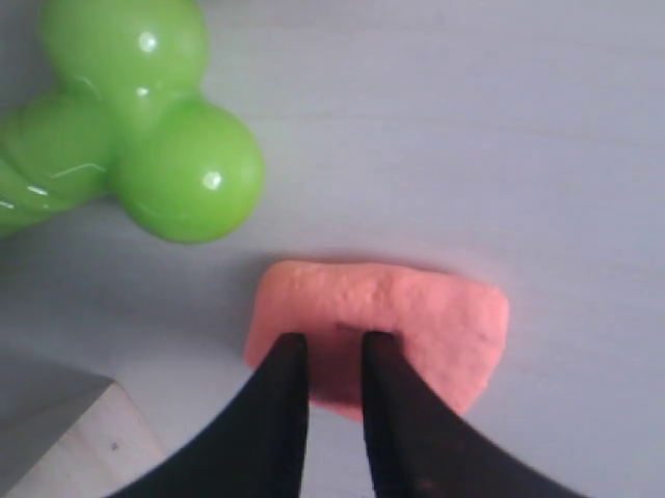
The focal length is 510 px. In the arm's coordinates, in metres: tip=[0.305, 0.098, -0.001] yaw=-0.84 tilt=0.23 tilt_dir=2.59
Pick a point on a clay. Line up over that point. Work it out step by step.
Clay: at (426, 312)
Where the gripper would land: (337, 372)
Error right in the picture ~ 0.018 m
Error up in the picture ~ 0.017 m
Picture right, in the arm's axes = (cos(yaw), sin(yaw)) = (cos(-0.84), sin(-0.84)) = (0.667, -0.745)
Picture up, in the arm's axes = (-sin(yaw), cos(yaw)) = (0.745, 0.667)
Move = error right * picture right + error up * picture up = 0.018 * (0.667, -0.745) + 0.017 * (0.745, 0.667) = (0.025, -0.002) m
Goal = tip + move = (0.305, 0.098) + (0.025, -0.002) = (0.330, 0.096) m
Distance to move = sqrt(0.025**2 + (-0.002)**2) = 0.025 m
Already lined up (within 0.02 m)? 0.025 >= 0.02, so no
